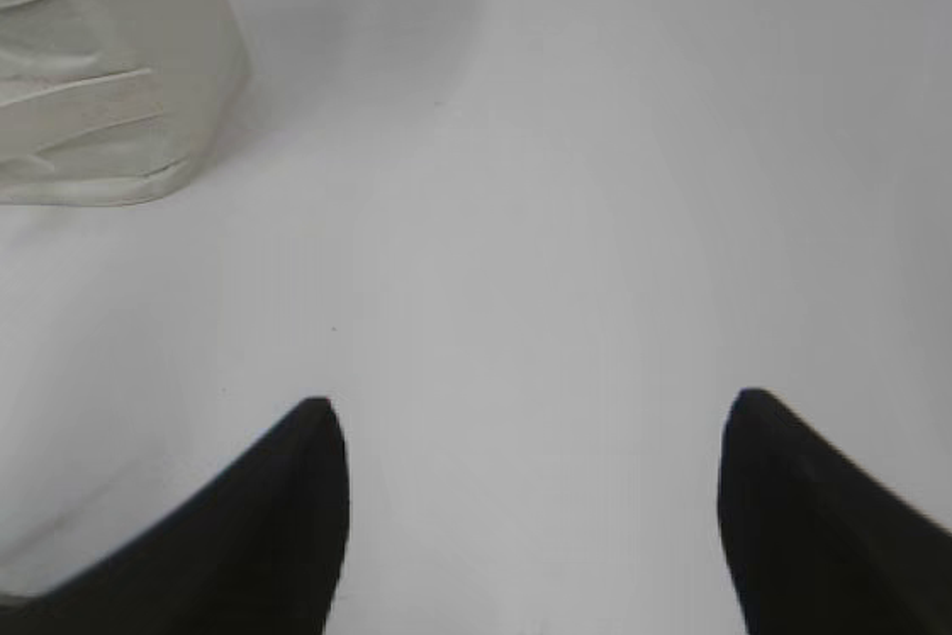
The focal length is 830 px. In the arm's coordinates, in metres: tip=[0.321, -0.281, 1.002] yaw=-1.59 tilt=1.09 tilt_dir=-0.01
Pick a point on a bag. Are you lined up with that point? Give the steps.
Bag: pixel (102, 65)
Where the gripper would land if it went straight down: below the image
Gap right in the image ~ -0.180 m
Gap up in the image ~ 0.242 m
Image right, in the arm's axes = (cos(yaw), sin(yaw)) = (cos(-1.59), sin(-1.59)) = (-0.019, -1.000)
Image up, in the arm's axes = (-sin(yaw), cos(yaw)) = (1.000, -0.019)
Move = gap right * image right + gap up * image up = -0.180 * (-0.019, -1.000) + 0.242 * (1.000, -0.019) = (0.245, 0.175) m
New position = tip + move = (0.321, -0.281) + (0.245, 0.175) = (0.566, -0.106) m
Length of the move = sqrt(0.245**2 + 0.175**2) = 0.301 m
Lined up (within 0.02 m)? 0.301 >= 0.02, so no
